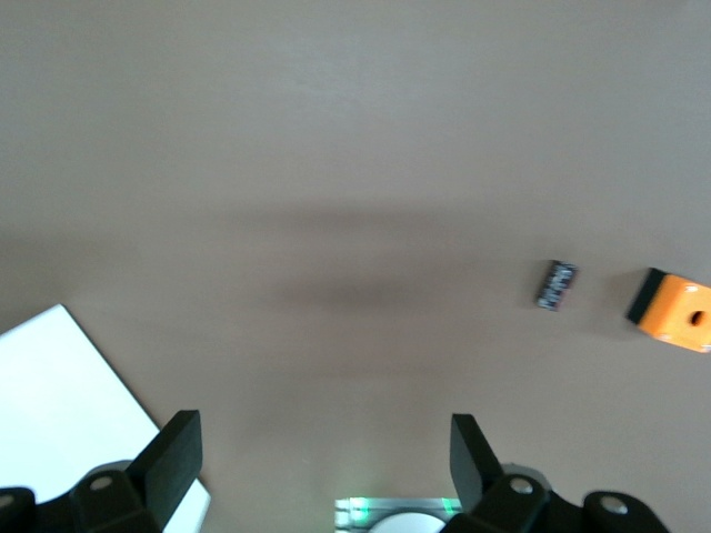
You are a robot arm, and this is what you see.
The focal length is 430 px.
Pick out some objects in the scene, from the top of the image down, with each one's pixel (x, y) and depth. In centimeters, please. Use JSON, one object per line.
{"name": "small black battery", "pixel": [560, 275], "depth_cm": 53.0}
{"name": "orange and black box", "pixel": [676, 310], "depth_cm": 50.5}
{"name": "white paper sheet", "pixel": [64, 414], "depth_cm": 49.0}

